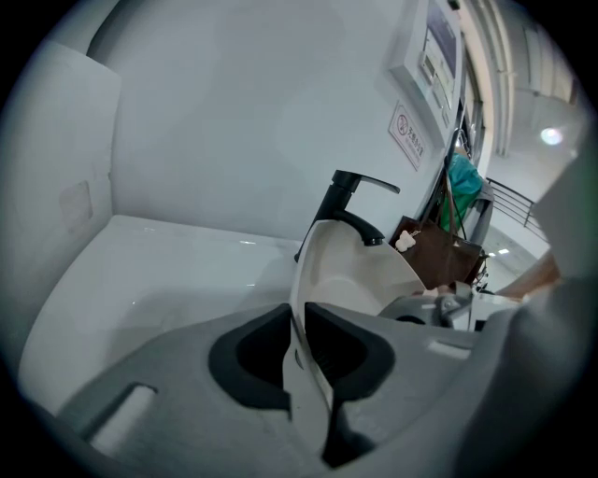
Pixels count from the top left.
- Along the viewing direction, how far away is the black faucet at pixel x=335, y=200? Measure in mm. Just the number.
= 211
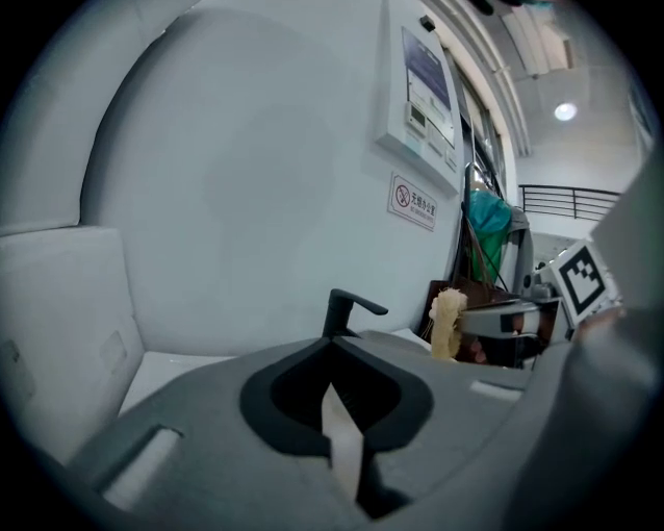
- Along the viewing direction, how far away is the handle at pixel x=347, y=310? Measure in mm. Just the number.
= 253
